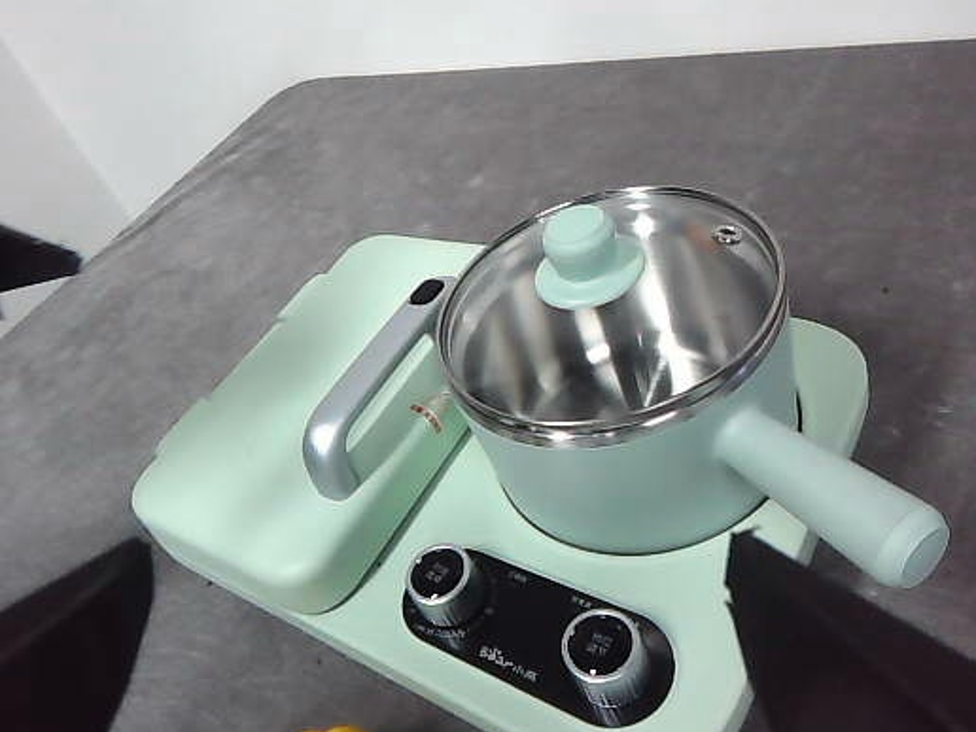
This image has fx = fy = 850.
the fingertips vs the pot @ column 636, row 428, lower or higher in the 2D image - Lower.
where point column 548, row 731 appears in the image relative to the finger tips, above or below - Below.
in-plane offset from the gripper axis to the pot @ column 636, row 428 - 7.7 cm right, 7.3 cm down.
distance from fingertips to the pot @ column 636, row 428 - 22.2 cm.
